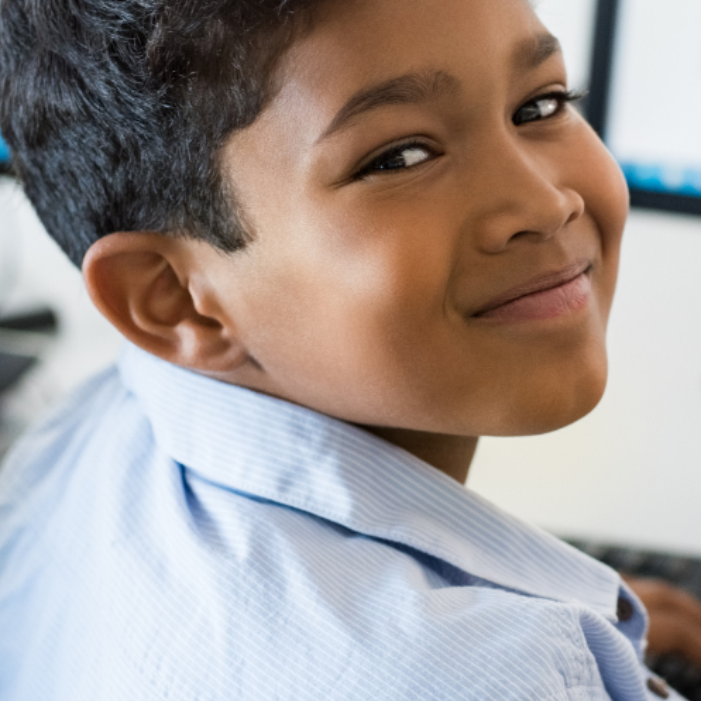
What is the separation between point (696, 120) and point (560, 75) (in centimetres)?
41

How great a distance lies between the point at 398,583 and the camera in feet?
1.98

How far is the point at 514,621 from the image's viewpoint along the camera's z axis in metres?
0.58

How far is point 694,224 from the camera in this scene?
1.43 metres

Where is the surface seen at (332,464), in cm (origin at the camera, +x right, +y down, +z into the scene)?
(-1, 5, 65)

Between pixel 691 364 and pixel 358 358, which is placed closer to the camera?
pixel 358 358

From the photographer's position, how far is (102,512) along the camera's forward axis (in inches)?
27.2

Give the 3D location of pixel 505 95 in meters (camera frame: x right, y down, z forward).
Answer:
(0.06, -0.10, 0.64)

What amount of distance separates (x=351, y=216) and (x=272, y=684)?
0.18m

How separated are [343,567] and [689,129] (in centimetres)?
56

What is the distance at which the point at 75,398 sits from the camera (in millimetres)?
847

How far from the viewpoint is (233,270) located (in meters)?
0.66

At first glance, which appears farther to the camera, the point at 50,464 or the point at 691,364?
the point at 691,364

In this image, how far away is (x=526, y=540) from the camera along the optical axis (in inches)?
27.1

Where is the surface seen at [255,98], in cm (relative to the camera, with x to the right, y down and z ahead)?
(-4, -10, 63)

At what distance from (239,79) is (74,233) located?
0.14 meters

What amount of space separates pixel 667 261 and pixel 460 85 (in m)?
0.78

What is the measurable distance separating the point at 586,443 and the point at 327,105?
0.53 metres

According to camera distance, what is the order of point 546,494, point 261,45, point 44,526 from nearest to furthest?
point 261,45 → point 44,526 → point 546,494

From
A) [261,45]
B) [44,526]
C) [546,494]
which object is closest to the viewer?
[261,45]

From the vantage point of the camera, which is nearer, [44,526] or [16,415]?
[44,526]

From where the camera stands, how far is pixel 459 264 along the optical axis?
0.63 m

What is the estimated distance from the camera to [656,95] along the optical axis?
1073 millimetres
